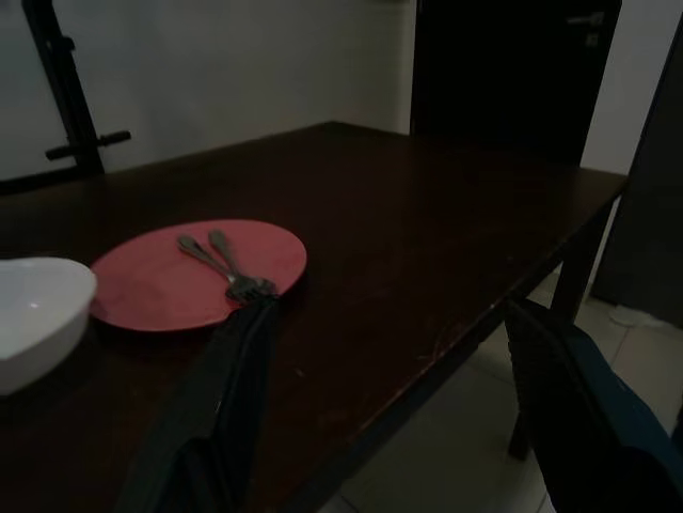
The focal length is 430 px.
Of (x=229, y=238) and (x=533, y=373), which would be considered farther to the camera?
(x=229, y=238)

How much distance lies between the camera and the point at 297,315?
0.37m

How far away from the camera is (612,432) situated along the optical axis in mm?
66

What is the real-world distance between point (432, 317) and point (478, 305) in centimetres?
4.6

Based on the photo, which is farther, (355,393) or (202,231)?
(202,231)

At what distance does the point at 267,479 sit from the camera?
0.24m

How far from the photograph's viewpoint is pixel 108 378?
311 millimetres

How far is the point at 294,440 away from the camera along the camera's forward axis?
0.26m

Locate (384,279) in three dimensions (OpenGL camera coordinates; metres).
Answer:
(0.044, -0.026, -0.416)

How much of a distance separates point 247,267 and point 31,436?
0.722ft

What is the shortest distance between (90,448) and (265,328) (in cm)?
23.5

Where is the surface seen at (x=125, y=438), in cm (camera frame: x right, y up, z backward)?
(-13.0, -11.4, -26.5)

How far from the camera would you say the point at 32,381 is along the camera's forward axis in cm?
29.8

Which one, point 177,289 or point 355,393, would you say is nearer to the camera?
point 355,393

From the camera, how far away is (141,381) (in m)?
0.31

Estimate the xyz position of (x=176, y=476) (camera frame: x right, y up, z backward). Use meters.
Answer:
(-0.022, -0.030, -0.059)

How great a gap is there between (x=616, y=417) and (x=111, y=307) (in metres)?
0.38

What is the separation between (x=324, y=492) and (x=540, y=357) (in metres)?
0.21

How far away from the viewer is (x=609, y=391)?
0.07m

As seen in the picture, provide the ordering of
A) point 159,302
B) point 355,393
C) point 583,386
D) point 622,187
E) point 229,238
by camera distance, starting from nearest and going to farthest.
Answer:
1. point 583,386
2. point 355,393
3. point 159,302
4. point 229,238
5. point 622,187

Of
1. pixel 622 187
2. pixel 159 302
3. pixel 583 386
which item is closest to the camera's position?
pixel 583 386

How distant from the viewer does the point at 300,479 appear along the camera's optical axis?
0.776 ft

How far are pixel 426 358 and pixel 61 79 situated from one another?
1178 millimetres
